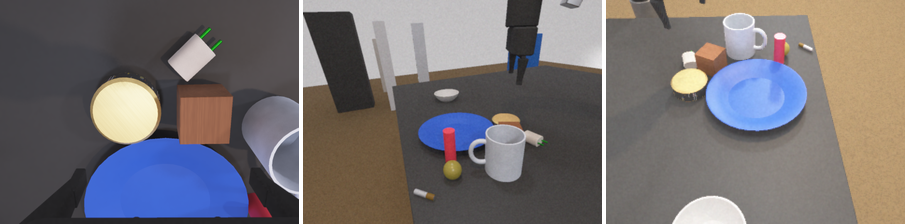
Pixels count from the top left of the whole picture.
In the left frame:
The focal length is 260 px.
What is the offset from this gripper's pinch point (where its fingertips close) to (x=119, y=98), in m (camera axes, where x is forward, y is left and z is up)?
(0.127, 0.048, 0.058)

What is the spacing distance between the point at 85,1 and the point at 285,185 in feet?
0.98

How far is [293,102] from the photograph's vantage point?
31.5 cm

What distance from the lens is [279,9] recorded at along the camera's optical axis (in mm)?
297

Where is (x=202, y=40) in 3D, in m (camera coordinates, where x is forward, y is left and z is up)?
(0.287, -0.058, 0.078)

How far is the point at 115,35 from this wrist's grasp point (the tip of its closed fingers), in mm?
199

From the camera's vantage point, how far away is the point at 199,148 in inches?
13.25

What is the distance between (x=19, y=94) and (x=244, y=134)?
297 mm

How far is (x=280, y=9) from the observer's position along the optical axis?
0.975 feet

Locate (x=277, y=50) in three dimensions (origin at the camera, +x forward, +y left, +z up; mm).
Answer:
(313, -153, 74)

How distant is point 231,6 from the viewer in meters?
0.30

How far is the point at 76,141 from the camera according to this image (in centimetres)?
36.3

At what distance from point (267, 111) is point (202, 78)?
85 mm

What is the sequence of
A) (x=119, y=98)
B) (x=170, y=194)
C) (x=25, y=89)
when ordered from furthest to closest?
1. (x=170, y=194)
2. (x=25, y=89)
3. (x=119, y=98)

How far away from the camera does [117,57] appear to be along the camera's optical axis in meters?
0.32

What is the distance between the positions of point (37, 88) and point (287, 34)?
1.030ft

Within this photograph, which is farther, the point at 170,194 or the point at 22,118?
the point at 170,194

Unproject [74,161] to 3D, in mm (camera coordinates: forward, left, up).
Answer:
(374, 107, -71)

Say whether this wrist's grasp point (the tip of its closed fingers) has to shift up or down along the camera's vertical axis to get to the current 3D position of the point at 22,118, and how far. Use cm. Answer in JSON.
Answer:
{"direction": "up", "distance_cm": 3.4}

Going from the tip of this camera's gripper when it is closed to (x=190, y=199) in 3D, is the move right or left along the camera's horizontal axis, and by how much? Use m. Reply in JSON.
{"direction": "right", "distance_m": 0.048}

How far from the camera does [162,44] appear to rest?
31.5 cm

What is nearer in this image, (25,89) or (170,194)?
(25,89)

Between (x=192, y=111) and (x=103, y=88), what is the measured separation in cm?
10.5

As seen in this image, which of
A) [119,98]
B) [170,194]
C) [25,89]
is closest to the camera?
[119,98]

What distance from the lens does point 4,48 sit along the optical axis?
322mm

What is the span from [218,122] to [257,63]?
9.5 centimetres

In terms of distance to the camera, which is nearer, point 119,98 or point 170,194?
point 119,98
